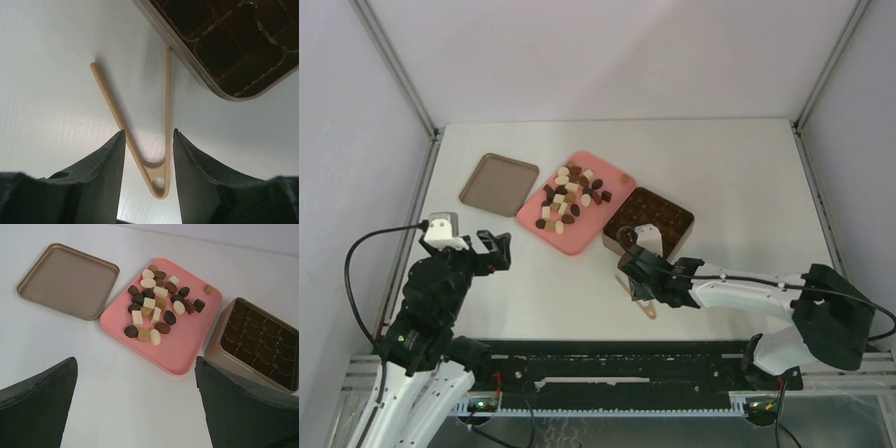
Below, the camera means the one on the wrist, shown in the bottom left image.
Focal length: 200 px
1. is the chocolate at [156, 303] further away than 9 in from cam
Yes
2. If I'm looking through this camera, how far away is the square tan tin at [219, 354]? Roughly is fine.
Approximately 42 cm
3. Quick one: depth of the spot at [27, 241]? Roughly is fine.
Approximately 49 cm
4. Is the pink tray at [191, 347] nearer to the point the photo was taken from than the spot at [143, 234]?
Yes
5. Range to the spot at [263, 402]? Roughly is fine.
Approximately 7 cm
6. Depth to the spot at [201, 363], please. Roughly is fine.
Approximately 14 cm
